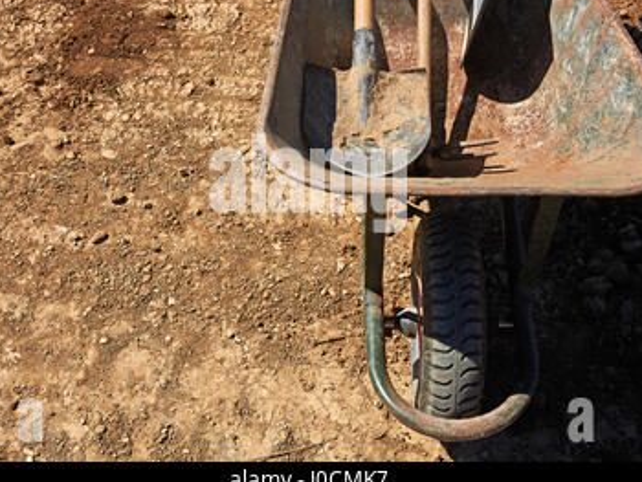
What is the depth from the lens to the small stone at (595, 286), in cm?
266.2
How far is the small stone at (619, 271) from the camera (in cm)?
268.4
